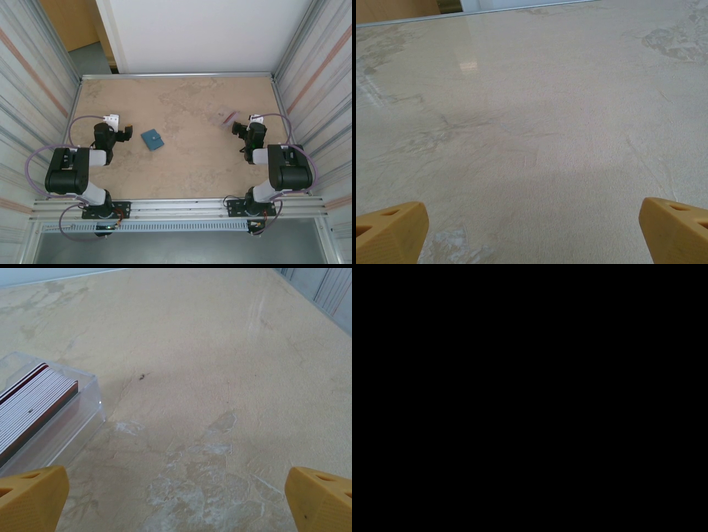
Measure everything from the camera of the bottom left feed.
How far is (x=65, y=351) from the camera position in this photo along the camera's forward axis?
0.773ft

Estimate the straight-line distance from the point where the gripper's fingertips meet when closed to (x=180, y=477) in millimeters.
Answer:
58

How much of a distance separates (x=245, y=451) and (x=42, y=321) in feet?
0.937

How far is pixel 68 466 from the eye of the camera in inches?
6.20

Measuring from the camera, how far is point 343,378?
19.1 cm

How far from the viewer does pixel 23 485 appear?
74 millimetres

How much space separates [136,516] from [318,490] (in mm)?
105

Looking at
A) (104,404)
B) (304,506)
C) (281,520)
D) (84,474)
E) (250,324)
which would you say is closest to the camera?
(304,506)

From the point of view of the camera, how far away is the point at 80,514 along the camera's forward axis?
0.138 meters

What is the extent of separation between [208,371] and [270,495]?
11.6 cm

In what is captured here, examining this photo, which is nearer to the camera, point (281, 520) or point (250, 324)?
point (281, 520)

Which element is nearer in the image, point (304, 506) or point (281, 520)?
point (304, 506)

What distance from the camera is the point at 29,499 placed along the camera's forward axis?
0.072 meters

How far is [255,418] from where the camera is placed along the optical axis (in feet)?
0.564

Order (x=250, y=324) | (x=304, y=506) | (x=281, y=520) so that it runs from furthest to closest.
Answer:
(x=250, y=324) > (x=281, y=520) > (x=304, y=506)

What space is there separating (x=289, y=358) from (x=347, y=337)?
7.4 cm

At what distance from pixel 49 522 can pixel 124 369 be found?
151mm

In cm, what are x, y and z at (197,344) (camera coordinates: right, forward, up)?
(2.4, 23.0, 5.8)

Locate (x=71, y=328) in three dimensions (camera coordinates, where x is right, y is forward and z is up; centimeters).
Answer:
(-12.5, 26.2, 8.6)

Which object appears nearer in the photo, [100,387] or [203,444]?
[203,444]

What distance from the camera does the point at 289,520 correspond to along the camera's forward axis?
12.9cm

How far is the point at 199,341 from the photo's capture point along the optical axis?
0.233 m

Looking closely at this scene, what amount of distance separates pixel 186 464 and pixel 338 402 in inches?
5.34

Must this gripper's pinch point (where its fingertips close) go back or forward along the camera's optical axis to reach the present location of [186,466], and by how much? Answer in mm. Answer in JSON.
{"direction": "forward", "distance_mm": 59}

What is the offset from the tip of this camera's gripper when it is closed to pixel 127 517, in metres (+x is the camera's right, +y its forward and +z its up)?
(-0.030, 0.041, -0.041)

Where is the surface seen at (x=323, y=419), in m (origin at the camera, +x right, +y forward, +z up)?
(0.116, 0.168, -0.017)

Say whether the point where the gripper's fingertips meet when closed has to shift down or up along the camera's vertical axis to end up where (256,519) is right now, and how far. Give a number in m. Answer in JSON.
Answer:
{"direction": "down", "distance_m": 0.039}
